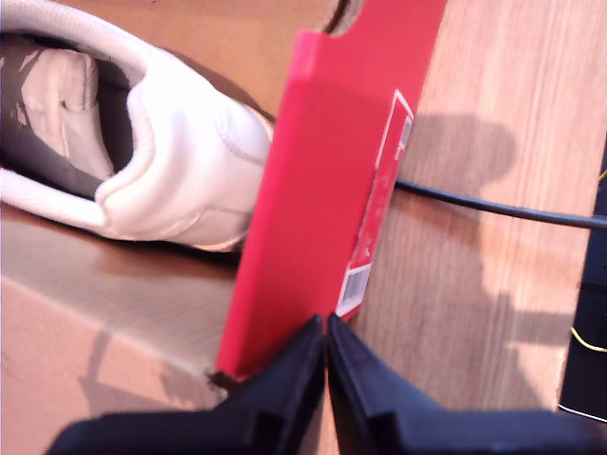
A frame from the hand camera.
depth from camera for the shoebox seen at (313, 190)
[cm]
10.1 cm.
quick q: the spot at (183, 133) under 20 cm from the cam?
Yes.
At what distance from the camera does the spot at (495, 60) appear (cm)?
19.2 cm.
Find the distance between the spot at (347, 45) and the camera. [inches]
3.8 in.
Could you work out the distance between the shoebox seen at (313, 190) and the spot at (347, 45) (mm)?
33 mm.
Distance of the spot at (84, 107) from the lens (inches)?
6.6 in.
